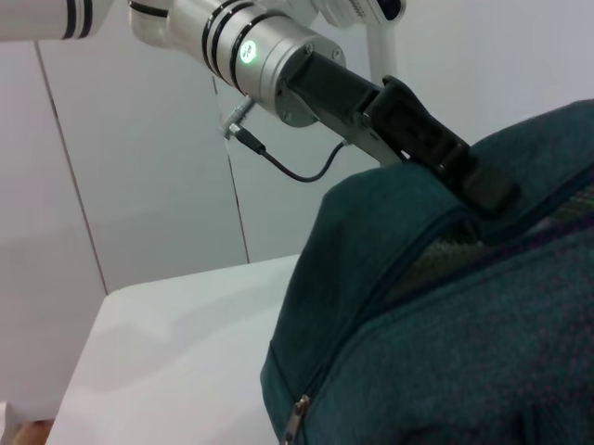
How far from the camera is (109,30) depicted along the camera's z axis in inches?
46.32

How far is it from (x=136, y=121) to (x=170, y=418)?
93.4 cm

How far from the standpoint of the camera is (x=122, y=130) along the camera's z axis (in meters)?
1.242

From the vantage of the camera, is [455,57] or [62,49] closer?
[455,57]

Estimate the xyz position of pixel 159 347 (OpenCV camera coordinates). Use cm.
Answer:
(-13.6, 11.5, 53.2)

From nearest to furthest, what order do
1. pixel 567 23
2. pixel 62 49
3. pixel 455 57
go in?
pixel 567 23
pixel 455 57
pixel 62 49

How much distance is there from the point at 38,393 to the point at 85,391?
115.3 cm

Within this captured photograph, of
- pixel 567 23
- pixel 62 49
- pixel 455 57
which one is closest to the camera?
pixel 567 23

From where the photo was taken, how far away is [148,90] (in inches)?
48.05

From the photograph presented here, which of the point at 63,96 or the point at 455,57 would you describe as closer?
the point at 455,57

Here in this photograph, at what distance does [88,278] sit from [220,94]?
546 mm

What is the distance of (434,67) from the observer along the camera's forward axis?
101.2 centimetres

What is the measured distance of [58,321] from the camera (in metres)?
1.390

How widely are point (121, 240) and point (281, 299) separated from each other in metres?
0.835

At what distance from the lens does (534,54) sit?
718 millimetres

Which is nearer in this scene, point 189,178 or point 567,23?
point 567,23

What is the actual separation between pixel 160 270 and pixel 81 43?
537mm

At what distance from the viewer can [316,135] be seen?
1265 mm

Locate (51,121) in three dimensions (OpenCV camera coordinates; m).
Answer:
(-0.542, -0.222, 1.222)

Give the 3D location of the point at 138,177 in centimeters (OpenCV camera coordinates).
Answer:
(-37.4, -10.8, 128.2)

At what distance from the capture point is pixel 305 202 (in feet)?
4.308

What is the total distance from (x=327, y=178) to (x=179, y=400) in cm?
90.7

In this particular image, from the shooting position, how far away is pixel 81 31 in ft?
1.423
